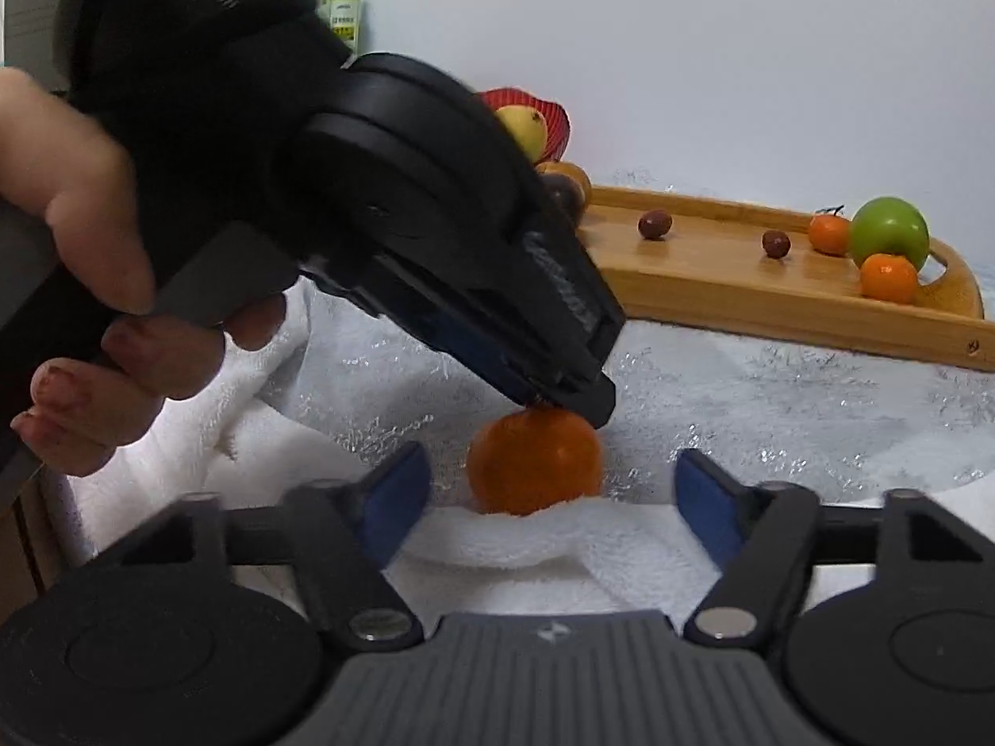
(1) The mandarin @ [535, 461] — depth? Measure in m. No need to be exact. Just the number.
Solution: 0.16
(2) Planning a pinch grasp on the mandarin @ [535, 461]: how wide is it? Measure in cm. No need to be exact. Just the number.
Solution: 4
